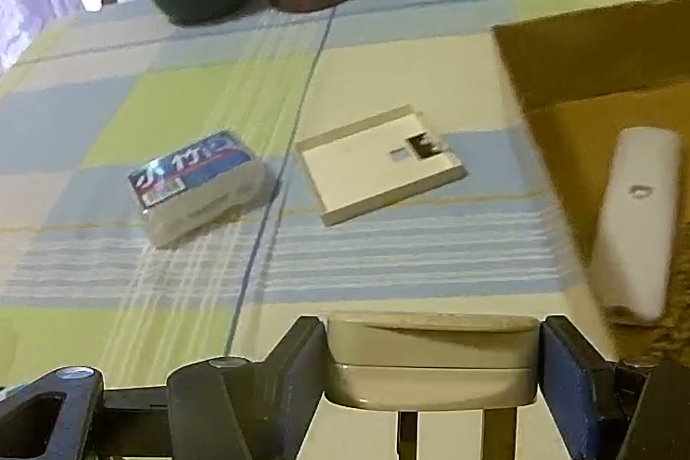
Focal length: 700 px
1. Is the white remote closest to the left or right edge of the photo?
right
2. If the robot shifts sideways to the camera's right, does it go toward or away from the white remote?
toward
